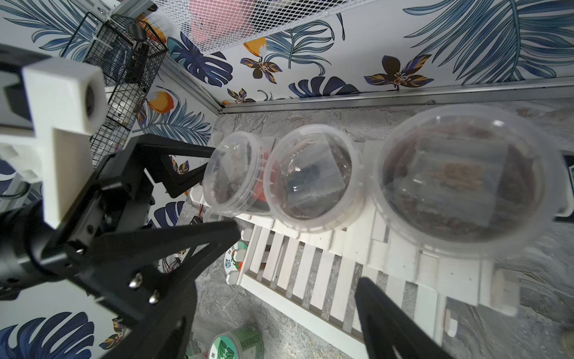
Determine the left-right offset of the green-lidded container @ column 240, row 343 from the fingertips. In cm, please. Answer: 7.7 left
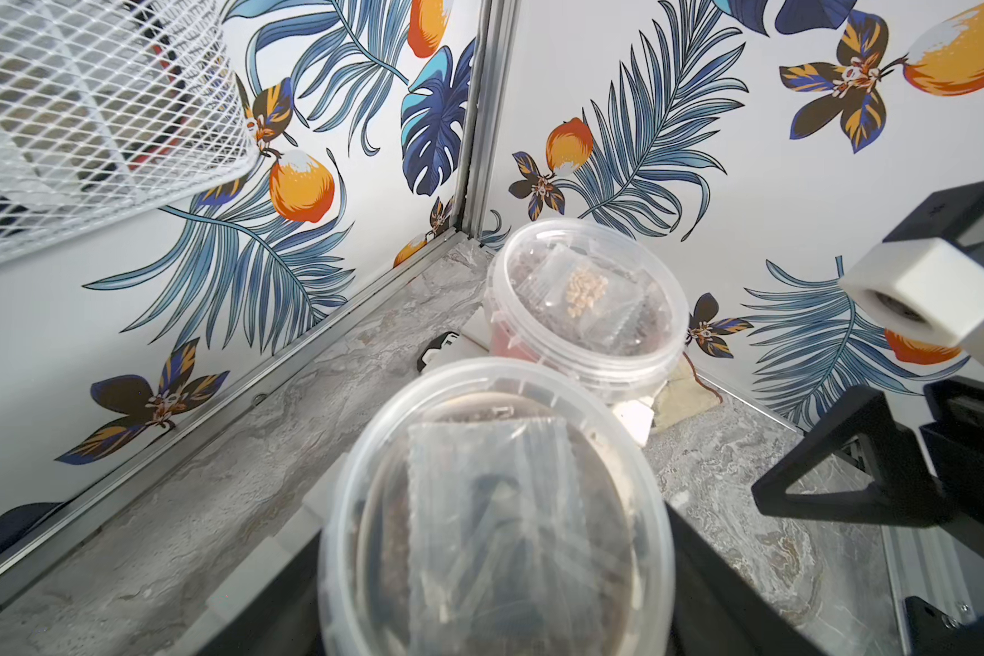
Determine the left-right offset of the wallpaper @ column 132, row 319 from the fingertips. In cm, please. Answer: 31.9 left
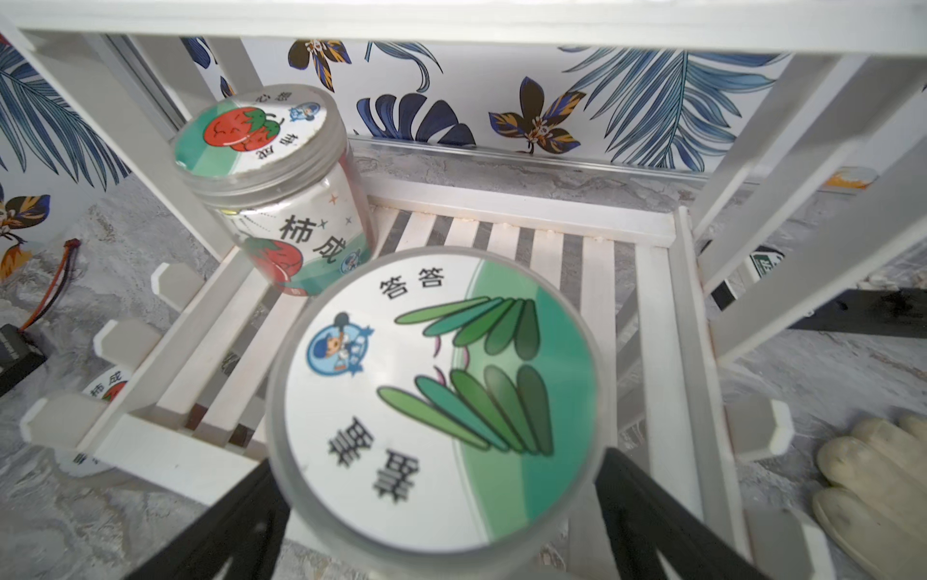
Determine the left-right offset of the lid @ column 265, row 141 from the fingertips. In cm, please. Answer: 8.9 left
